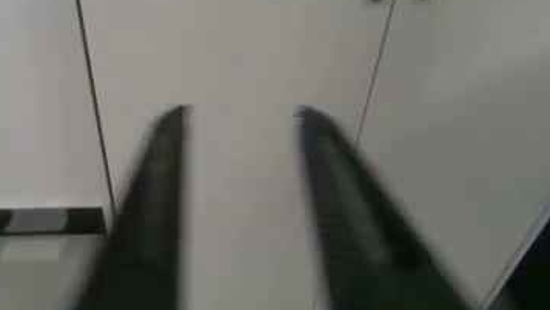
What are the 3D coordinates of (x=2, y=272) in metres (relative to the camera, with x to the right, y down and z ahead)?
(-0.287, 0.124, 0.497)

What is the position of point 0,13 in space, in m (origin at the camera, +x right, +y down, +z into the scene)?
(-0.266, -0.138, 0.453)

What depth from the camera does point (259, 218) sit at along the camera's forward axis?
436 mm

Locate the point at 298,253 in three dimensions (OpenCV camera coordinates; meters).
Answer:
(0.020, 0.092, 0.481)

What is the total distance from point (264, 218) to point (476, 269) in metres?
0.24

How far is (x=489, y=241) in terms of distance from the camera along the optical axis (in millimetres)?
511

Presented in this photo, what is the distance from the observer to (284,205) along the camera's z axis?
0.43 metres

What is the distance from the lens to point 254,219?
0.44 metres

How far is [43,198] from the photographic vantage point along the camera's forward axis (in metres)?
0.60

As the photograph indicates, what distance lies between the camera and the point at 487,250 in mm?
520

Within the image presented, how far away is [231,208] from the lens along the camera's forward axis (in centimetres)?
42.2

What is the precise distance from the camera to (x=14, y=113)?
531 millimetres

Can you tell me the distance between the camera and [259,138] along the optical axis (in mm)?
383
